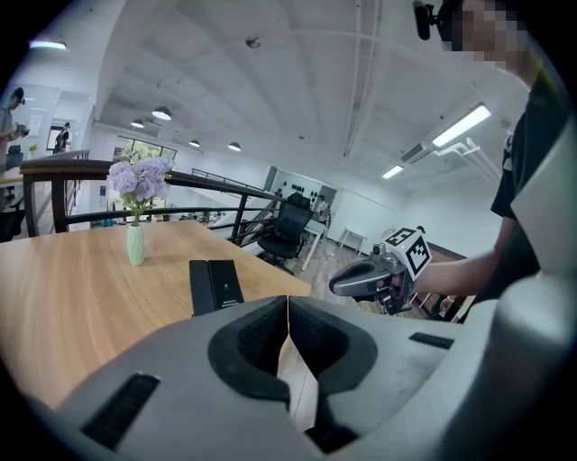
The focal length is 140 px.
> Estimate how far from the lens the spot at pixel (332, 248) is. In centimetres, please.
Approximately 423.3 centimetres
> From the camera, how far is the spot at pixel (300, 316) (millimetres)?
Approximately 89 millimetres
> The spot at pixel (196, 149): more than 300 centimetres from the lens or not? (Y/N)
Y
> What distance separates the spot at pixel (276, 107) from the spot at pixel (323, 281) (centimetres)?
Approximately 447.0 centimetres
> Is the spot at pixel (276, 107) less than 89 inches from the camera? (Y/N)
N
